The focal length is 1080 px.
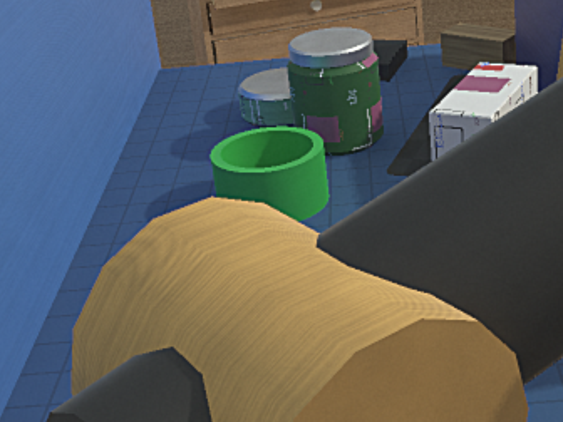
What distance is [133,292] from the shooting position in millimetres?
364

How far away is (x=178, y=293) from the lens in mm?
352

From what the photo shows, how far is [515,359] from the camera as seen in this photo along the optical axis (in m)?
0.341

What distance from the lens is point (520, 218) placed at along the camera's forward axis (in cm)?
34.8

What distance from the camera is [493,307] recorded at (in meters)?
0.343

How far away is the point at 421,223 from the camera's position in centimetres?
35.3

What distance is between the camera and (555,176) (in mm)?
354

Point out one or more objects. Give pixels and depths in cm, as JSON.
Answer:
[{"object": "block", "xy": [476, 46], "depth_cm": 110.9}, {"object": "jar", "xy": [335, 89], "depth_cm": 93.2}]

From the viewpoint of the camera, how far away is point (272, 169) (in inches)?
32.97
